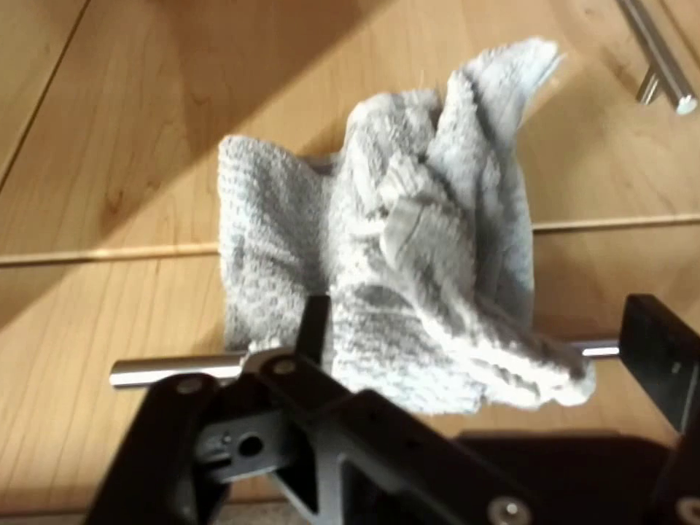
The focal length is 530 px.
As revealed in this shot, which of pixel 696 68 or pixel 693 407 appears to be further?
pixel 696 68

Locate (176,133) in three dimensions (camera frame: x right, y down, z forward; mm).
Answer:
(-106, -79, 334)

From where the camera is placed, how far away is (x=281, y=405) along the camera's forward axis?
10.7cm

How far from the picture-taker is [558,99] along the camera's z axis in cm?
32.0

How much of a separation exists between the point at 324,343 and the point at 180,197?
0.664 feet

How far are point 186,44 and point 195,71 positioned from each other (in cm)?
3.5

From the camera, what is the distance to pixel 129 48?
0.388 metres

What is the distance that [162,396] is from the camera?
10.6 cm

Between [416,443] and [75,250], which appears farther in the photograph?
[75,250]

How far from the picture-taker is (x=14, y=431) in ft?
0.770

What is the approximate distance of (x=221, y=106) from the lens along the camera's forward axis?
34.4 cm

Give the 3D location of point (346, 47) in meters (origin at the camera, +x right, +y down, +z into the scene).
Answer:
(-0.002, -0.146, 0.365)

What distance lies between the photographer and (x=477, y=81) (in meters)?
0.229

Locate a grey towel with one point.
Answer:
(392, 254)

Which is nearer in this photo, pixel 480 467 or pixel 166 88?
pixel 480 467

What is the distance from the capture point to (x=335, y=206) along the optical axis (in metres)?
0.256

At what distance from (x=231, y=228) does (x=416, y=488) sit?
7.53 inches

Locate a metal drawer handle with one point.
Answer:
(173, 369)

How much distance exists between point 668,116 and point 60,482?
0.357 metres
